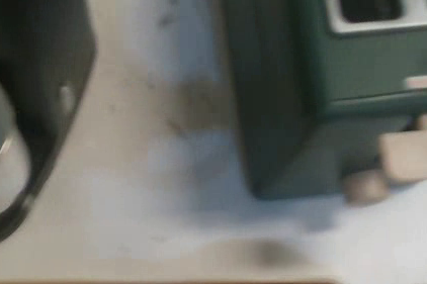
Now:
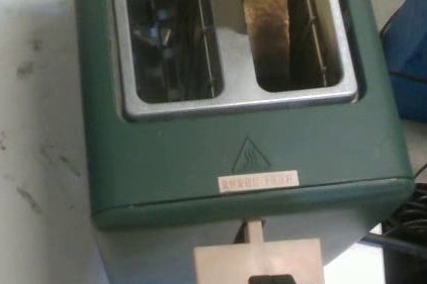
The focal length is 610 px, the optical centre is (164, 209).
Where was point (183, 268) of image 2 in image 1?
[332, 172]
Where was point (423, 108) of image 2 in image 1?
out of view
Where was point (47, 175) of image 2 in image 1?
[189, 109]
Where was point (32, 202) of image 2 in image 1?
[179, 131]
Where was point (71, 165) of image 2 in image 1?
[208, 101]
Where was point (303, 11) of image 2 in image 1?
out of view
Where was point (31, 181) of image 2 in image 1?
[177, 114]
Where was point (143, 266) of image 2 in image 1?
[307, 167]
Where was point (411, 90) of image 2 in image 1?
out of view
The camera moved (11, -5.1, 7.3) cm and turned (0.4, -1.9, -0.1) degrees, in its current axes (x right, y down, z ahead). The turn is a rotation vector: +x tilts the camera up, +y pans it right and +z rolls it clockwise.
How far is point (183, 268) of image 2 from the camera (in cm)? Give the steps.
Same point in image 1: (332, 172)
Lens distortion: small
With the camera's turn undone = (332, 172) rotated by (-0.4, 1.9, 0.1) degrees = (354, 176)
Disparity in x = 354 - 183 = 171 px
Pixels from centre = 354 - 164 = 190 px
Depth = (focal length * move right - pixels from centre * move ahead) / disparity = (610 * 11 - 190 * 7.3) / 171 = (6710 - 1387) / 171 = 5323 / 171 = 31.1 cm
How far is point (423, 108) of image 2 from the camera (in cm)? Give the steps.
Same point in image 1: out of view, so can't triangulate
Depth by eye ~ 101.1 cm
